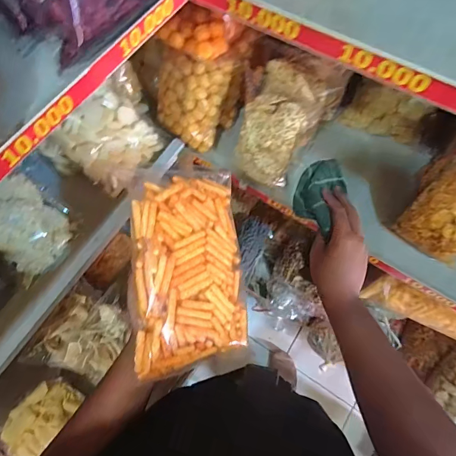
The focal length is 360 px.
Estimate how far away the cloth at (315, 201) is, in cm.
55.6
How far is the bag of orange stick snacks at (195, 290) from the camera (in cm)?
44.8
